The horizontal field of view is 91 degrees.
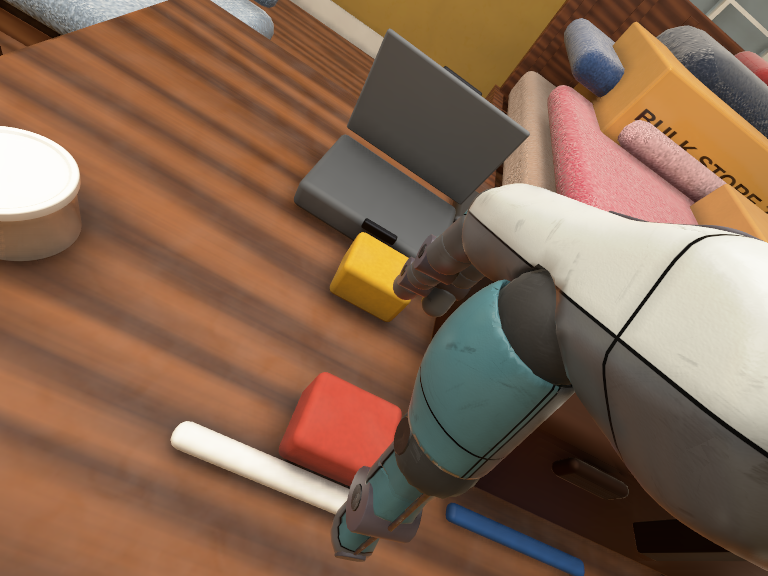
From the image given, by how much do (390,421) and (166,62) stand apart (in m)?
0.59

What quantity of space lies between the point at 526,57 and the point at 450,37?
70.3 centimetres

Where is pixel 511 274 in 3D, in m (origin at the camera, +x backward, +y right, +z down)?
(-0.110, 0.037, -0.004)

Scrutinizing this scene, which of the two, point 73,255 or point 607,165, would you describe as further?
point 607,165

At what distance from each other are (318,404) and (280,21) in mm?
2622

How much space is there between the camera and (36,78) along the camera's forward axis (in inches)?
17.08

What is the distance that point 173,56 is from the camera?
56.2 centimetres

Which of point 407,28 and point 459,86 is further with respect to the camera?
point 407,28

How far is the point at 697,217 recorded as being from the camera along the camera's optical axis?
1236 millimetres

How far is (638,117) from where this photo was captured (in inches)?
47.58

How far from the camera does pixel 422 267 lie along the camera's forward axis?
8.08 inches

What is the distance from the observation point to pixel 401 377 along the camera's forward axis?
1.475 feet

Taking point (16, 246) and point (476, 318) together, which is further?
point (16, 246)

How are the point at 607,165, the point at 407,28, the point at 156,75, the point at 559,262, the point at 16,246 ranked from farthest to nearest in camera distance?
the point at 407,28 > the point at 607,165 > the point at 156,75 > the point at 16,246 > the point at 559,262

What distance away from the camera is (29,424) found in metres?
0.28

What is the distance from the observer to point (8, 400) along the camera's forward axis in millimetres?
279

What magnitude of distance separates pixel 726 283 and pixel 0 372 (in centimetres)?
41.6

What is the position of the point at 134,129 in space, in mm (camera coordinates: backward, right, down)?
(-460, -303, -192)

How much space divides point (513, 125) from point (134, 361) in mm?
495

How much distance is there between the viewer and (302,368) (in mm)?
398

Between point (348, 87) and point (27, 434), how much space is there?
232.4cm

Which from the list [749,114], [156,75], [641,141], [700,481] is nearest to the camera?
[700,481]

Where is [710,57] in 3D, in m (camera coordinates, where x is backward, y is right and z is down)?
(-1.304, 1.124, -0.794)
